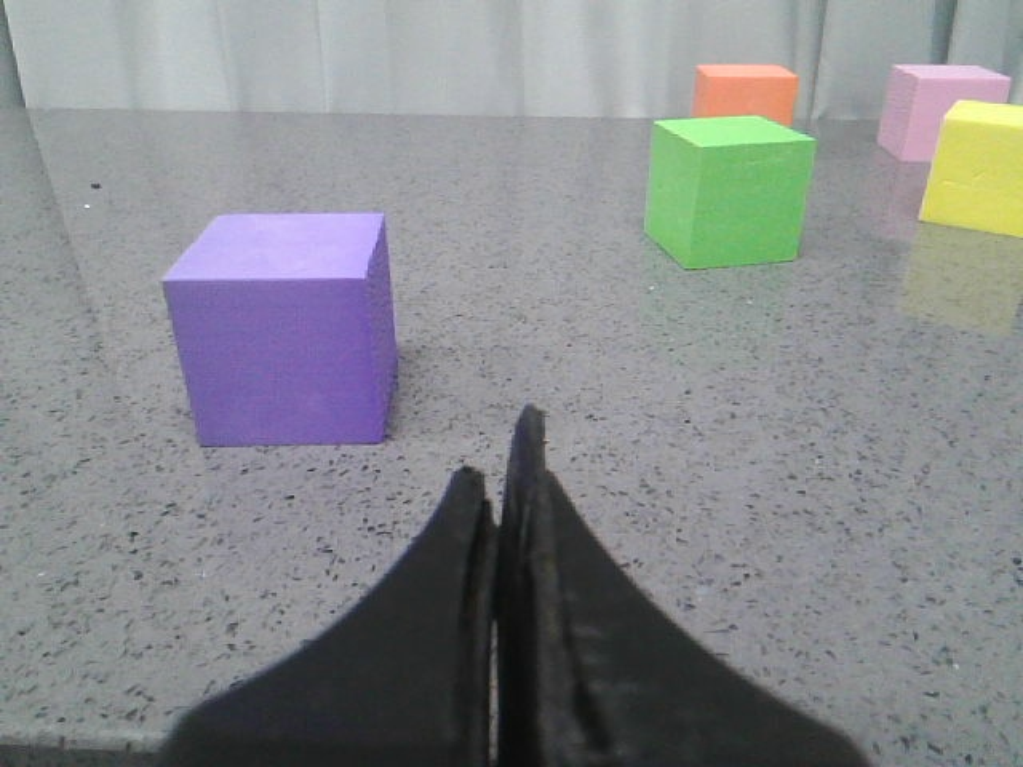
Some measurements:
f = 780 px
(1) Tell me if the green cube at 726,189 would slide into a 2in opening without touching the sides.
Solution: no
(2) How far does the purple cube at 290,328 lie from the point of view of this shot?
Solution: Depth: 238mm.
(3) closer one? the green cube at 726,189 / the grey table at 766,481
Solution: The grey table.
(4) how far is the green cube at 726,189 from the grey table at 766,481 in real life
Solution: 182mm or so.
